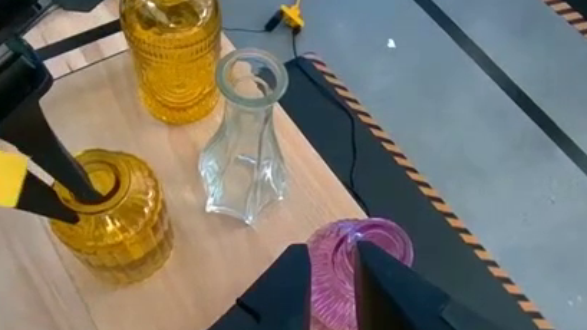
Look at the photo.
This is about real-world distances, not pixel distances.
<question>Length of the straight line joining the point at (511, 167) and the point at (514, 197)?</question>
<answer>approximately 0.12 meters</answer>
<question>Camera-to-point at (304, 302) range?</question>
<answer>approximately 0.08 meters</answer>
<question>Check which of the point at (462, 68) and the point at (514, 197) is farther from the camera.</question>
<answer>the point at (462, 68)</answer>
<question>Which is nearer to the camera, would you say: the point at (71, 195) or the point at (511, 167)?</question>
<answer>the point at (71, 195)</answer>
